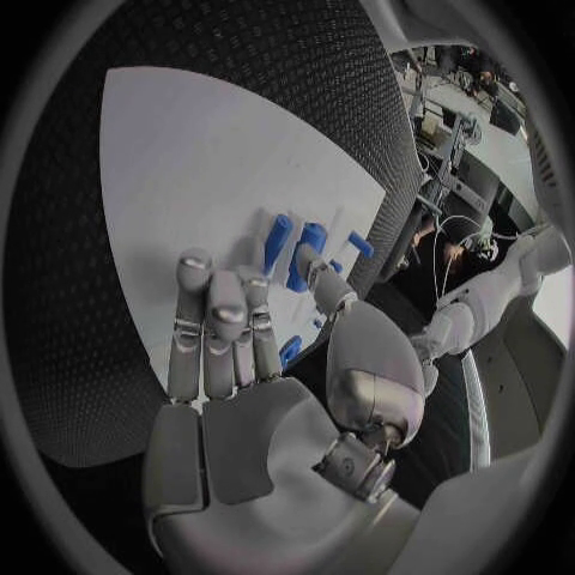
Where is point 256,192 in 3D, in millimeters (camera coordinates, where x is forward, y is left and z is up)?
(117, 21, 59)

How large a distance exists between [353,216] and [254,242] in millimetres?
169

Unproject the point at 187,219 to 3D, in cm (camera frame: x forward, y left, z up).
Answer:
(9.5, 6.5, 3.6)

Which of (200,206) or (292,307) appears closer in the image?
(200,206)

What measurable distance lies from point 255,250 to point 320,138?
105 millimetres

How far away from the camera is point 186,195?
0.282 feet

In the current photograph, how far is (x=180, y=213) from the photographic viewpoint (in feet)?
0.293

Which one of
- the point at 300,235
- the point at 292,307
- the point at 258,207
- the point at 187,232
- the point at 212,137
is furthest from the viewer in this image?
the point at 292,307

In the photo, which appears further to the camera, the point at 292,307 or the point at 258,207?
the point at 292,307

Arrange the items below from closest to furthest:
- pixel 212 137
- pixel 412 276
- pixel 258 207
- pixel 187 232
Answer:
1. pixel 212 137
2. pixel 187 232
3. pixel 258 207
4. pixel 412 276

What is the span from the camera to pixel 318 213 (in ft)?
0.568

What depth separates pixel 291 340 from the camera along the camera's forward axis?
325 mm

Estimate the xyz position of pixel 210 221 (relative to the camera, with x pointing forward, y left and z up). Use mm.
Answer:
(106, 53, 38)

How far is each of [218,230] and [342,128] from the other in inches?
5.86

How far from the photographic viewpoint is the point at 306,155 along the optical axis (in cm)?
12.3

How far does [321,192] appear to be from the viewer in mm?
159

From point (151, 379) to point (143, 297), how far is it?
0.107 metres

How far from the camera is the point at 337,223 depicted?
0.678 feet

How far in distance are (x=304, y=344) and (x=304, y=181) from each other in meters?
0.350

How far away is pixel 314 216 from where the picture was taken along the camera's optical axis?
172 millimetres

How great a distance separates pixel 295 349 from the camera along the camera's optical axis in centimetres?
33.9

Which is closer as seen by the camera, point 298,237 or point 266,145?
point 266,145

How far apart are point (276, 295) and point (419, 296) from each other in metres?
2.819
